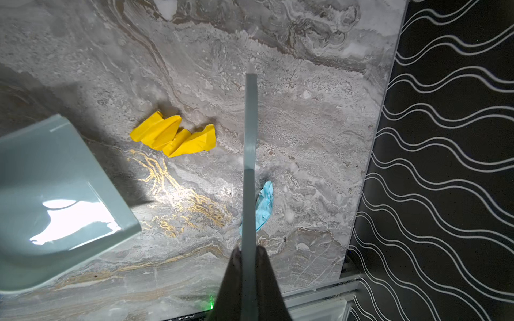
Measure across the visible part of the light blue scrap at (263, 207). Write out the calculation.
True size ≈ 6.6 cm
Edges: (261, 227), (267, 181)
Size in pixels = √((267 − 261)² + (227 − 181)²) = 46 px
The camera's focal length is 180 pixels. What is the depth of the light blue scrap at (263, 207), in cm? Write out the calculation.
Depth = focal length × true size ÷ size in pixels = 180 × 6.6 ÷ 46 = 25.8 cm
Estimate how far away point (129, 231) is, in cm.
20.8
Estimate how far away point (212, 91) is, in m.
0.207
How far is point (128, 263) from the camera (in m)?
0.242
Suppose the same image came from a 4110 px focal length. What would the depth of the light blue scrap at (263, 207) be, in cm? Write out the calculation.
Depth = focal length × true size ÷ size in pixels = 4110 × 6.6 ÷ 46 = 589.7 cm
